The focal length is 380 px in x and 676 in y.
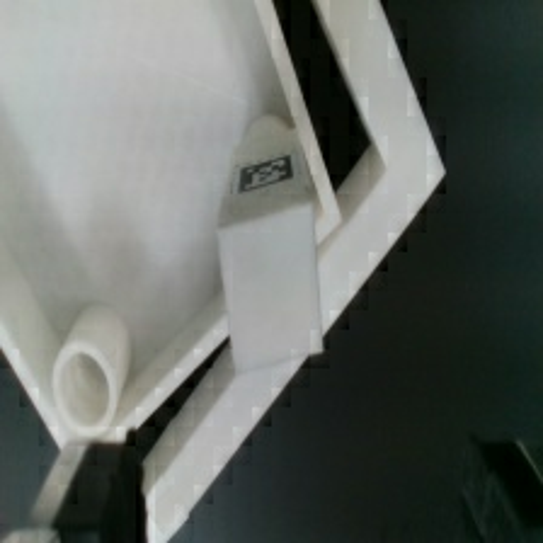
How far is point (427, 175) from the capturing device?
185 millimetres

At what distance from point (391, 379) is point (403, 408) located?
1.6 centimetres

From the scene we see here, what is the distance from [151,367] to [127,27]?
10.5 centimetres

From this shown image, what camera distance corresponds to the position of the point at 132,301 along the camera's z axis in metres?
0.22

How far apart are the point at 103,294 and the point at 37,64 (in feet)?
0.24

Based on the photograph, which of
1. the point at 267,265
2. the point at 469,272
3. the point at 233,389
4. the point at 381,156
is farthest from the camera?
the point at 469,272

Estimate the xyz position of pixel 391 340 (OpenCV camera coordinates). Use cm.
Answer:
(7.2, 2.5, 23.6)

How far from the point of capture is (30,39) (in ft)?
0.62

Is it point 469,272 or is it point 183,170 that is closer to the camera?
point 183,170

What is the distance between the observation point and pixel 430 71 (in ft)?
0.66

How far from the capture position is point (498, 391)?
0.813 feet

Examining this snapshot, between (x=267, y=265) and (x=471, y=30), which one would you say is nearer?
(x=267, y=265)

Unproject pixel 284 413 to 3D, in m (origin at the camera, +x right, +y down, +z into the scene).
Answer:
(0.006, 0.052, 0.244)

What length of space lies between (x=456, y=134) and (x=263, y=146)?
0.369 ft

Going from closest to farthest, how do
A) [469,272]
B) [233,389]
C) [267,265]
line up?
[267,265], [233,389], [469,272]

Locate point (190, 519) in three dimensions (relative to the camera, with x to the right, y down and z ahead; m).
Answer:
(-0.057, 0.096, 0.258)

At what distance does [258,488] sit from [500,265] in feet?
0.56

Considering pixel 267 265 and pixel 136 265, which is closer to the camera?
pixel 267 265

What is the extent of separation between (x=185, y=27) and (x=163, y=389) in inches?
4.11

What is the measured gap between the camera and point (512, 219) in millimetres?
222

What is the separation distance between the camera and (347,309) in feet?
0.75

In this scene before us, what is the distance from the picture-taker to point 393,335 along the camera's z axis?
0.24m

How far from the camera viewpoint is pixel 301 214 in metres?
0.12
